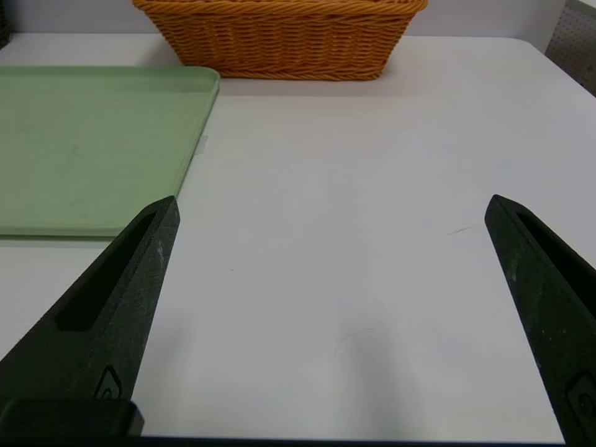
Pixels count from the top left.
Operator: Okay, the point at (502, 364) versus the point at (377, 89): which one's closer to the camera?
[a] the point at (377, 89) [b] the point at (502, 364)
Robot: [b]
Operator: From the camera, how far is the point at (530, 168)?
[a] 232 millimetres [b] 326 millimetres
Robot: [b]
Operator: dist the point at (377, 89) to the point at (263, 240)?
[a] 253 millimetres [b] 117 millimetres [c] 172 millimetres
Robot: [a]
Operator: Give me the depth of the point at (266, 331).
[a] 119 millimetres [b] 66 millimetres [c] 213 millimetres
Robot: [c]
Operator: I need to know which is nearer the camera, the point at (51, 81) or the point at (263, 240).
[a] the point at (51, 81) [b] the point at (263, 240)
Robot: [b]
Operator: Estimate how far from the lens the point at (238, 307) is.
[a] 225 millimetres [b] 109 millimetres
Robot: [a]
